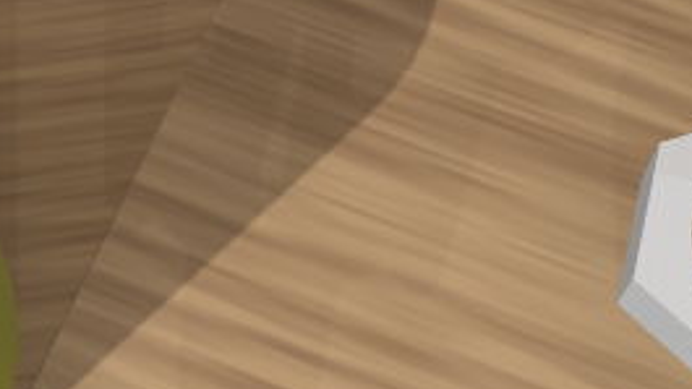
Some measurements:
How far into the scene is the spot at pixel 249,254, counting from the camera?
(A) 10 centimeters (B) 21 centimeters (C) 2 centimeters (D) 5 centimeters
B
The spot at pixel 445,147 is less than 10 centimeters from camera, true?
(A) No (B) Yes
A
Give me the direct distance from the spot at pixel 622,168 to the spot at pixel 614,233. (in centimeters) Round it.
1 centimeter
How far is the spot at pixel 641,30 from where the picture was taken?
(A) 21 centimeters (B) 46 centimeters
A
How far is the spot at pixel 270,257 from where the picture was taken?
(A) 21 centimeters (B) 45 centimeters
A
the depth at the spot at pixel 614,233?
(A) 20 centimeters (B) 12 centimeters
A
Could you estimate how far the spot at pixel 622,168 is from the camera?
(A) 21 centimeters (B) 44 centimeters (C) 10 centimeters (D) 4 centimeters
A
